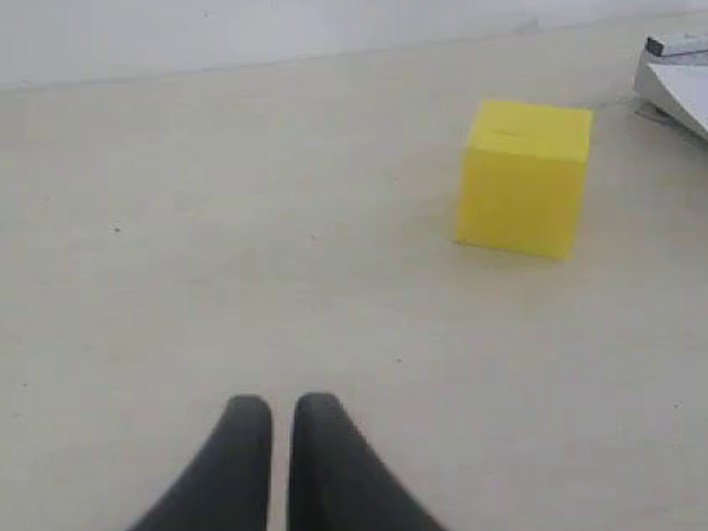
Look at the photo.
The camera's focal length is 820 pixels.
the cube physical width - 60mm.
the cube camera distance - 412mm.
